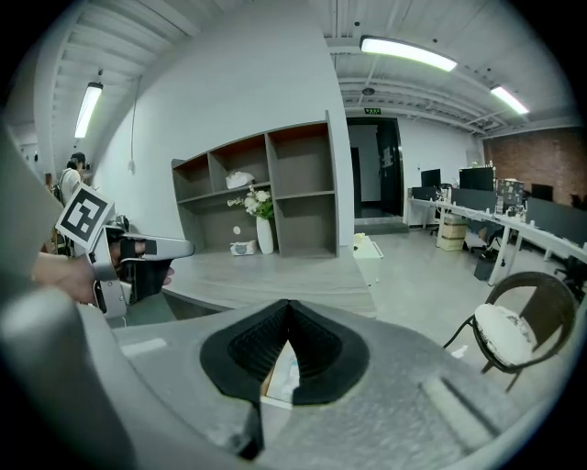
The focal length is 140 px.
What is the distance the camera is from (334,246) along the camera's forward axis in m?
0.677

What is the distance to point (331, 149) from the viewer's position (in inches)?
18.51

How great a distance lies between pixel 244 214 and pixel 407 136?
12.906ft

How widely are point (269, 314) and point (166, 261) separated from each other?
177 mm

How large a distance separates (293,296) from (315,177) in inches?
20.09

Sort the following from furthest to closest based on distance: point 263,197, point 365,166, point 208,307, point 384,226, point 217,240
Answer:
1. point 365,166
2. point 384,226
3. point 217,240
4. point 263,197
5. point 208,307

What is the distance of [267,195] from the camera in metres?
0.565

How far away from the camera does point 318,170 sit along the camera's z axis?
0.599 meters

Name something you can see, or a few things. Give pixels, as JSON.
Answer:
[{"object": "drawer", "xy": [274, 374]}]

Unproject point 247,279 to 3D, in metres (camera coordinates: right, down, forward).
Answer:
(-0.165, 0.169, 0.477)

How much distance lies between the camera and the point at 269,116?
56.1cm

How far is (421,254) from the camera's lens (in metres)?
1.706

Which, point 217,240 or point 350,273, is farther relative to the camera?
point 217,240

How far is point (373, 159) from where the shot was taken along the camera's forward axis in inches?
132.82

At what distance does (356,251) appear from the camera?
1.001 meters

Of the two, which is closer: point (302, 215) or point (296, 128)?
point (296, 128)

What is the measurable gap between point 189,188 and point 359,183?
407.0cm

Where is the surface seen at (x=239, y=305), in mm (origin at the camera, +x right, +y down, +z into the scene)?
(-148, 203, 352)
